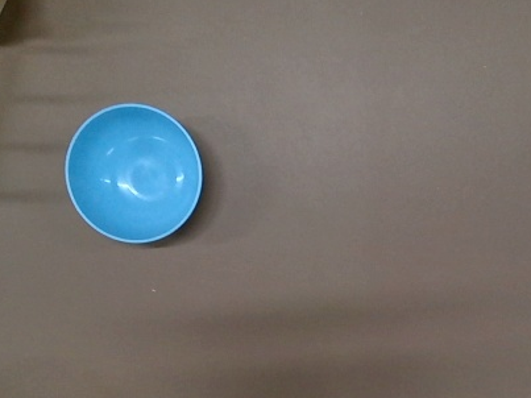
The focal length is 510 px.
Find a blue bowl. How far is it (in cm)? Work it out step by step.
Position in the image: (132, 161)
Edge pixels: (134, 104), (134, 243)
Apparent size = 243 − 104 = 139 px
Physical size ≈ 13.4 cm
Depth = focal length × physical size ÷ apparent size = 510 × 13.4 ÷ 139 = 49.2 cm
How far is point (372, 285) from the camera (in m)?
0.555
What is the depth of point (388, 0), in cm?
51.8
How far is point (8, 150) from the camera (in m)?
0.539
